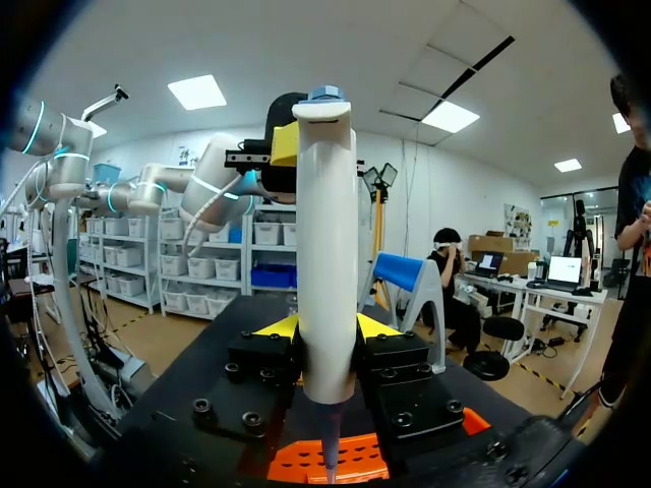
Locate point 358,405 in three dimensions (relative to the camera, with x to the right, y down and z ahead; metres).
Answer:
(0.053, 0.307, 0.301)

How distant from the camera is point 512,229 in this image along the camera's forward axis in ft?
10.507

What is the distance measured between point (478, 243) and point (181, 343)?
403.7 cm

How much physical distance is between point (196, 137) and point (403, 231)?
10.956ft

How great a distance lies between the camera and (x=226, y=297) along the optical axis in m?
2.171

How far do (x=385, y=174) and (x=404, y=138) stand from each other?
1.404 m

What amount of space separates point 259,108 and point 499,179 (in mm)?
4452

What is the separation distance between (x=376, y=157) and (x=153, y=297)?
143.51 inches

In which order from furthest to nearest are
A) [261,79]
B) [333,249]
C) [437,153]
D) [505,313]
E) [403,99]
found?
[437,153], [505,313], [403,99], [261,79], [333,249]

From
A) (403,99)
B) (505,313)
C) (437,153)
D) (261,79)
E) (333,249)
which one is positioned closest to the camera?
(333,249)

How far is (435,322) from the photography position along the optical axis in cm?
38.3

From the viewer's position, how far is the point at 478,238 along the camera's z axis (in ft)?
9.070

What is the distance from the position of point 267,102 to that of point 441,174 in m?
2.766

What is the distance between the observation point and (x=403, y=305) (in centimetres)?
284.6

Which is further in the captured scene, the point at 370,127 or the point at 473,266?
the point at 370,127

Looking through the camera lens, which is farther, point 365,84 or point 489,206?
point 489,206

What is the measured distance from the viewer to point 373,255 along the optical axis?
219.9 centimetres

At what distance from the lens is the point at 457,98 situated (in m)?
1.674

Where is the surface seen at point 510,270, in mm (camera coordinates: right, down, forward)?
(2640, 494, 2290)

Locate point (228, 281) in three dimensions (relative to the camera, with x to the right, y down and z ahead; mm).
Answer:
(-1114, 482, 2143)

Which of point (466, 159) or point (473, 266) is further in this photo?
point (466, 159)

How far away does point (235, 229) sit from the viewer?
2160 millimetres

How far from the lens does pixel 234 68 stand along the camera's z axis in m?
1.440
